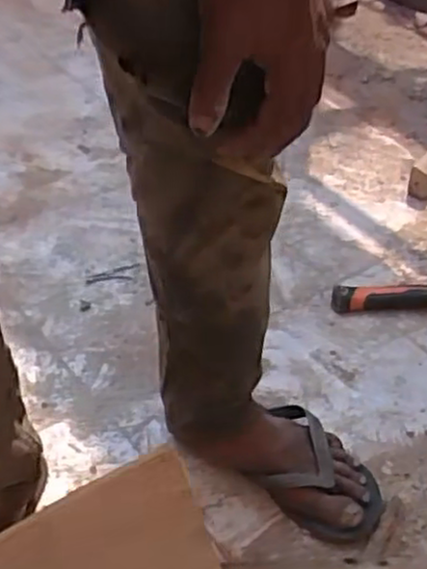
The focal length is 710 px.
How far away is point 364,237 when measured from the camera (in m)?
1.146

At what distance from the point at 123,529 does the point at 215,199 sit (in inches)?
10.18

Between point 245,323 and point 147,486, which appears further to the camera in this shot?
point 245,323

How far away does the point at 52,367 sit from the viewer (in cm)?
93.4

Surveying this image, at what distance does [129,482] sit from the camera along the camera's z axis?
0.513 meters

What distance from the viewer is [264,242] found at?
2.036 ft

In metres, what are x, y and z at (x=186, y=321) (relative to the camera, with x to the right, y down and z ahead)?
(-0.022, 0.034, 0.645)

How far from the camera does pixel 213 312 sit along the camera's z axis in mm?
649

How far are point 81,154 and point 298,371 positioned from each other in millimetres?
607

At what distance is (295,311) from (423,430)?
0.266 metres

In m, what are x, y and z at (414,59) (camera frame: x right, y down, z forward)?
(0.474, -0.524, 1.660)

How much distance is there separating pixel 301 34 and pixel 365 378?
0.552 meters

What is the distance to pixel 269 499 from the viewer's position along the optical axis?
2.499 feet

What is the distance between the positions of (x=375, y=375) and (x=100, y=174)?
59.4 centimetres

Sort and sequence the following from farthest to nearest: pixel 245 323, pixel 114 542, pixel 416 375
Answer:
1. pixel 416 375
2. pixel 245 323
3. pixel 114 542

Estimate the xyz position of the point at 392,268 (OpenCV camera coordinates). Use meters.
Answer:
(0.278, -0.025, 1.079)

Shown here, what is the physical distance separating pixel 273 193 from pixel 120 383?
16.00 inches

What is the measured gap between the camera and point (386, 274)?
107.1 cm

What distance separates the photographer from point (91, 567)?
0.502 m

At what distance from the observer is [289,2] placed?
17.49 inches

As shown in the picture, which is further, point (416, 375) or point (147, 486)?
point (416, 375)

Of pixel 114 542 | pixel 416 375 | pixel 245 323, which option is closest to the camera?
pixel 114 542
